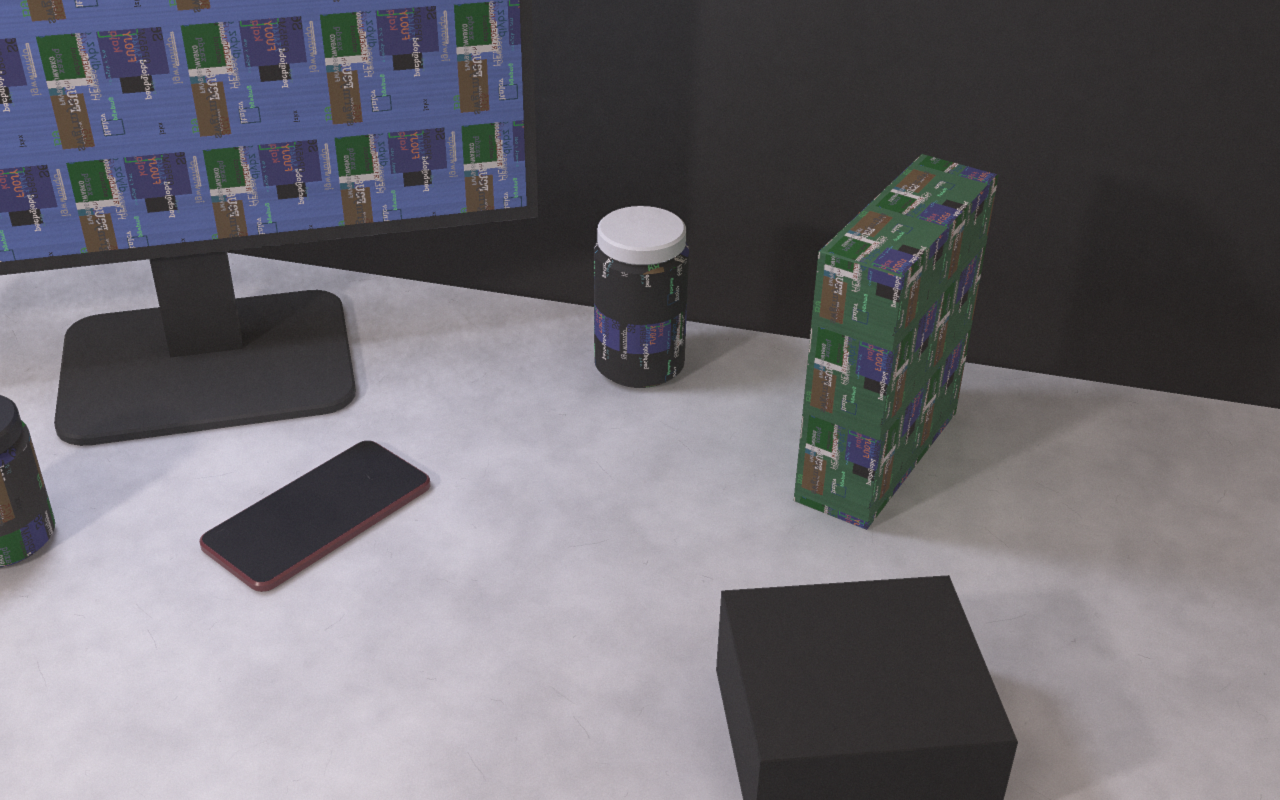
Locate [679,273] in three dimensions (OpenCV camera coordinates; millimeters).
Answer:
(29, -94, 1081)

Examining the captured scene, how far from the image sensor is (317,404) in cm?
109.3

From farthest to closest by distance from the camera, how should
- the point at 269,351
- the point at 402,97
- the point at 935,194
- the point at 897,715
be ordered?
the point at 269,351
the point at 402,97
the point at 935,194
the point at 897,715

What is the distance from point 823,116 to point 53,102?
60.3cm

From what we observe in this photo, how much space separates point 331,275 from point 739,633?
0.595m

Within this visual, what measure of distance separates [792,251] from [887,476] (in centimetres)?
36.0

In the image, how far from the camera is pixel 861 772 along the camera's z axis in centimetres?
76.4

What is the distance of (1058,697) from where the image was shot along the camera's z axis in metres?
0.880

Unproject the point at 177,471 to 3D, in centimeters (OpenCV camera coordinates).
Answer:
(-33.1, 5.1, 104.2)

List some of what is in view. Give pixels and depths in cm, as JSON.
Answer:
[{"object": "jar", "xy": [640, 296], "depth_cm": 107.7}, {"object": "box", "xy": [860, 694], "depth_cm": 78.8}]

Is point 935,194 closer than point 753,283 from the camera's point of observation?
Yes

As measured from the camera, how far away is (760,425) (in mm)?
1097

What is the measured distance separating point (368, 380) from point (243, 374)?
9.5 cm

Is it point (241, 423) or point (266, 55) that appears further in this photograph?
point (241, 423)

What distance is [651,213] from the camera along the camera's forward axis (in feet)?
3.604

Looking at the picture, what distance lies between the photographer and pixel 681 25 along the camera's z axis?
121.0 cm

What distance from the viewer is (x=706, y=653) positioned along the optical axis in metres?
0.905

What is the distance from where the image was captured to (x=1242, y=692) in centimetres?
88.6
